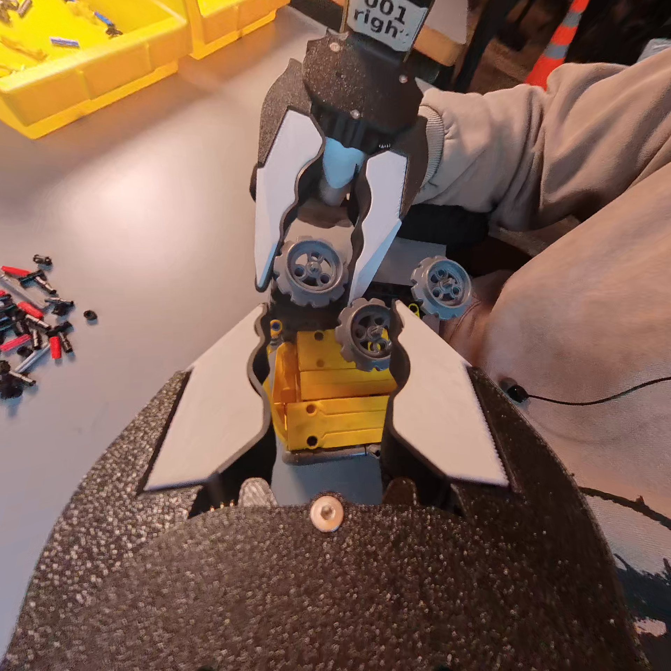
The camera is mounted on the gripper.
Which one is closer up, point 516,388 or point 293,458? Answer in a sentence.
Point 293,458 is the nearer one.

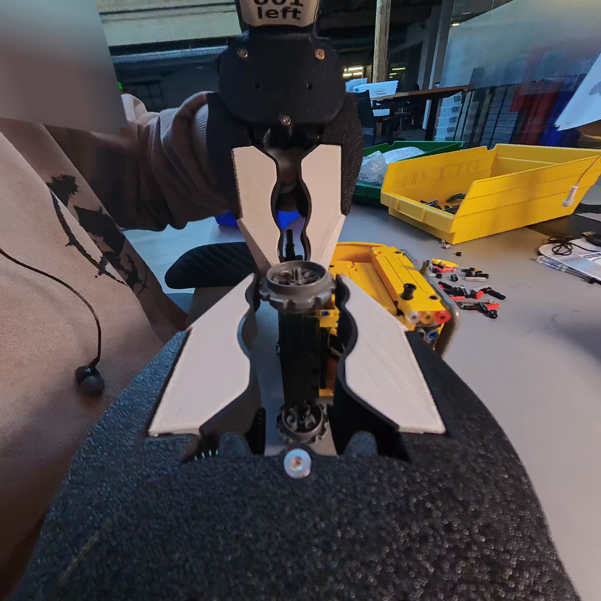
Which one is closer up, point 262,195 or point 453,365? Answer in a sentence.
Point 262,195 is the nearer one.

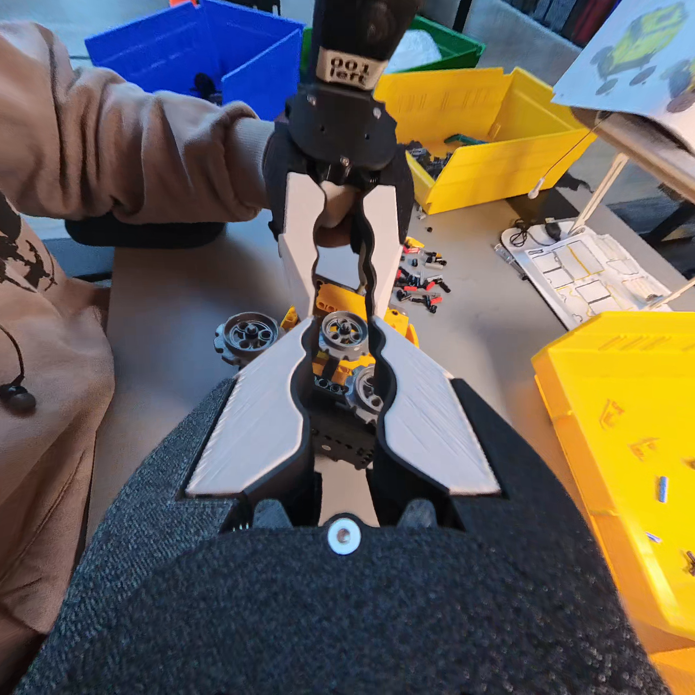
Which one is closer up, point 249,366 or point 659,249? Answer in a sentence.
Point 249,366 is the nearer one.

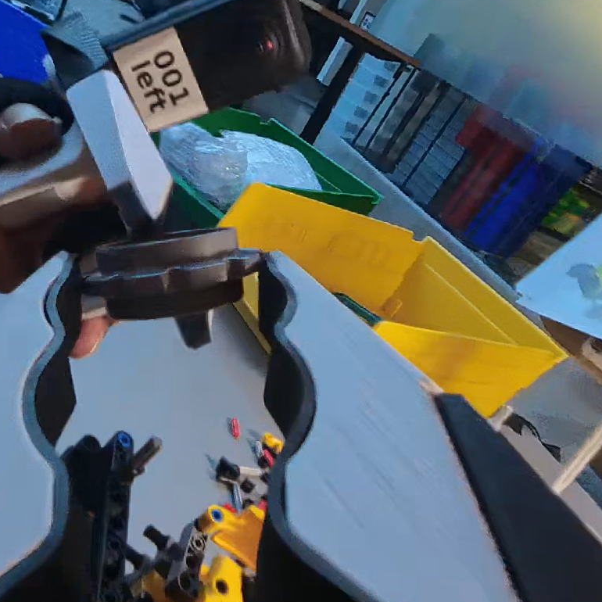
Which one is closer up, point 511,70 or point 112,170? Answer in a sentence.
Point 112,170 is the nearer one.

